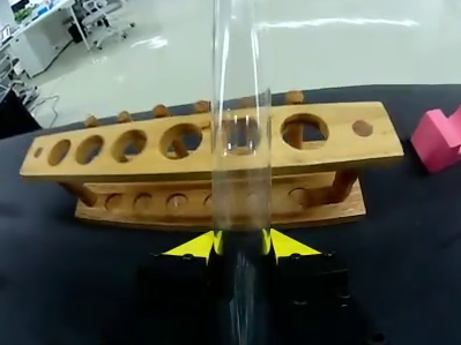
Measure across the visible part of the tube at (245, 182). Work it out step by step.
True size ~ 2.2 cm
Edges: (213, 182), (270, 182)
Size in the image = 270 - 213 = 57 px
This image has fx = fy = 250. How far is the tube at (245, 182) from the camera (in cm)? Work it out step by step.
Depth = focal length * true size / size in the image = 250 * 2.2 / 57 = 9.6 cm
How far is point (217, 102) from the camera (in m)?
0.09
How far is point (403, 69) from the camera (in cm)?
155.4
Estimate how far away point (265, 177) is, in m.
0.09
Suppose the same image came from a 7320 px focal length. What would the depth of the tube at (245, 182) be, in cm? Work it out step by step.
Depth = focal length * true size / size in the image = 7320 * 2.2 / 57 = 282.5 cm
